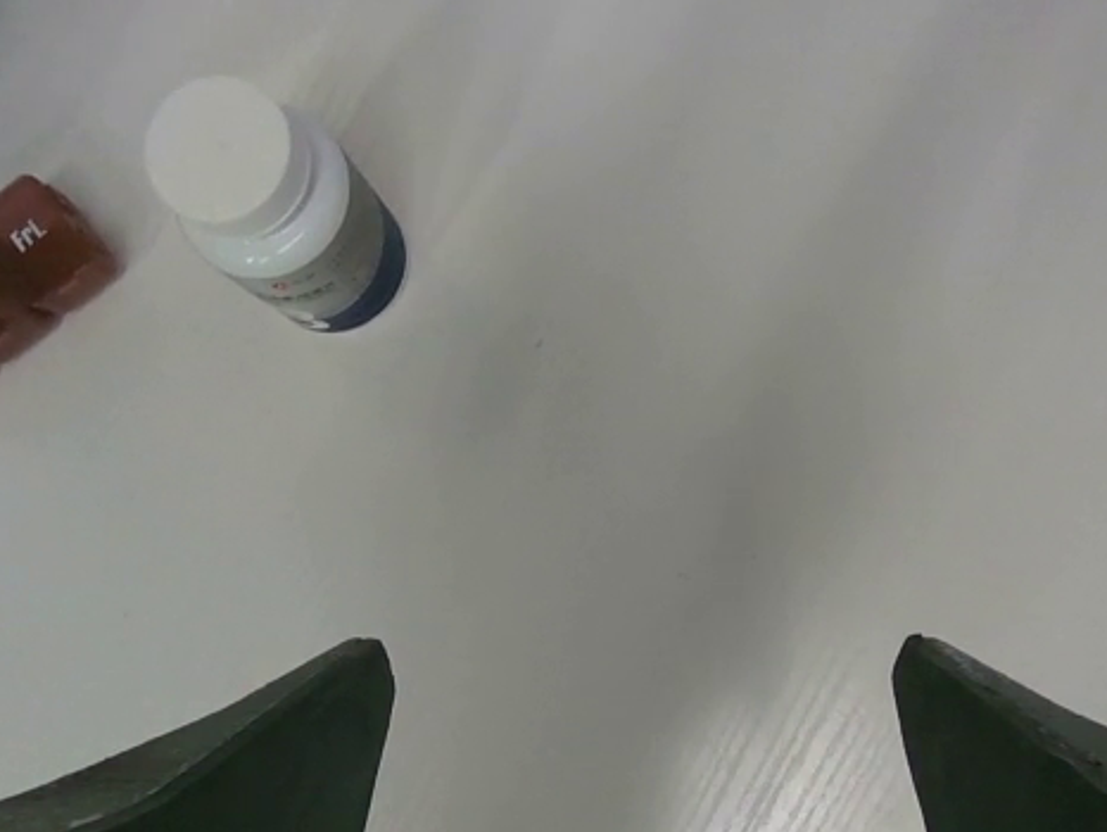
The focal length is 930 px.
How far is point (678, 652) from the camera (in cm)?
30.9
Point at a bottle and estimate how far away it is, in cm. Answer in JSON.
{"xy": [269, 200], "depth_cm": 23.6}
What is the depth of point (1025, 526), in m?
0.306
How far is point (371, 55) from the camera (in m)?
0.323
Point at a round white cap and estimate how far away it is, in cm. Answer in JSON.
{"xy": [226, 165], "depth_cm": 23.6}
